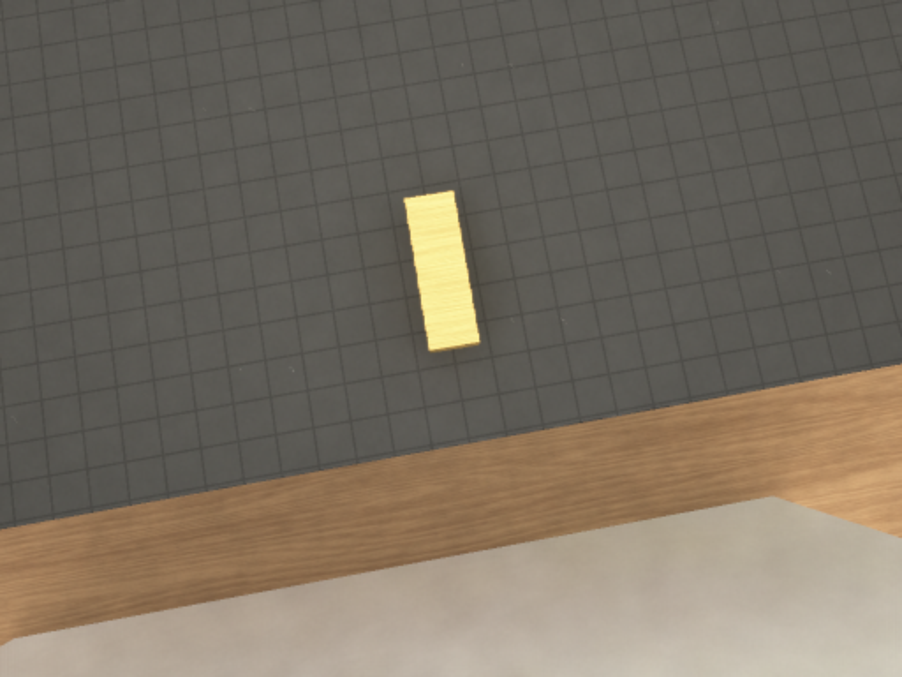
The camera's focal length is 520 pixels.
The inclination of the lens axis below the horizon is 84 degrees.
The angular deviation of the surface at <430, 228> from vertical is 90 degrees.
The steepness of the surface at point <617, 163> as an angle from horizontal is 0 degrees.
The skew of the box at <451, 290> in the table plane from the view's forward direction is 11 degrees.
